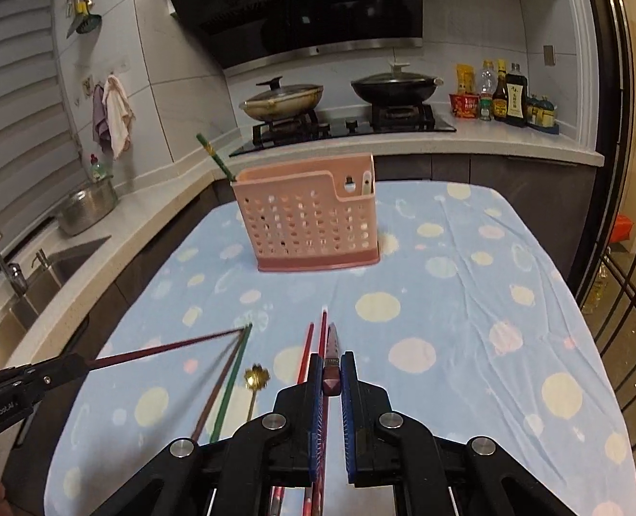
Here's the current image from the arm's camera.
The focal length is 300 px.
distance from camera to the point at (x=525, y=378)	22.4 centimeters
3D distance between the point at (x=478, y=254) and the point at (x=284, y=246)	28.3 centimeters
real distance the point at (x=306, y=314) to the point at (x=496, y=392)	23.3 centimeters
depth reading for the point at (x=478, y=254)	39.3 centimeters
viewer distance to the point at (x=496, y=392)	22.1 centimeters
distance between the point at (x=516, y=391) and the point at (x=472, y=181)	73.8 centimeters
